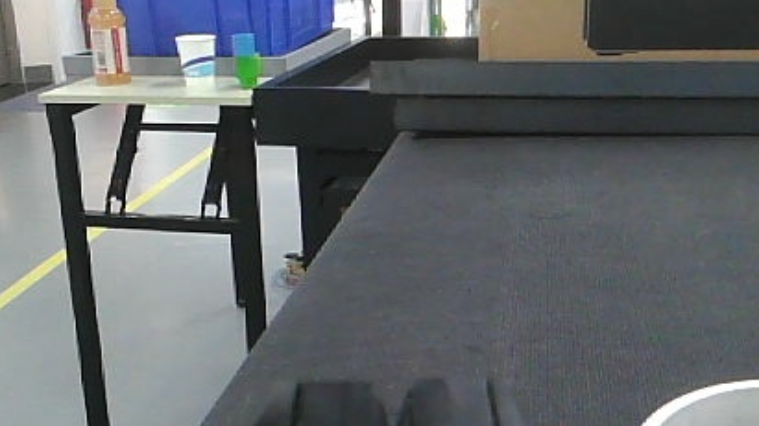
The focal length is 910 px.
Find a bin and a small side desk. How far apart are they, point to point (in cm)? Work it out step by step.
Bin: at (222, 0), depth: about 169.4 cm
Small side desk: at (156, 93), depth: about 160.7 cm
Offset across the image: about 20.7 cm
Depth offset = 169.4 - 160.7 = 8.7 cm
Total distance = sqrt(offset across the image^2 + depth offset^2) = sqrt(20.7^2 + 8.7^2) = 22.5 cm
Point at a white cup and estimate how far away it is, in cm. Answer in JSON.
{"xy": [194, 54], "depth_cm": 162.8}
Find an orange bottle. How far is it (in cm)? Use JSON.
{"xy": [106, 35], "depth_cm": 166.6}
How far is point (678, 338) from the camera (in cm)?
52.3
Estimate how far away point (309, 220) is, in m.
1.64
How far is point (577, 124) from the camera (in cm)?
98.9
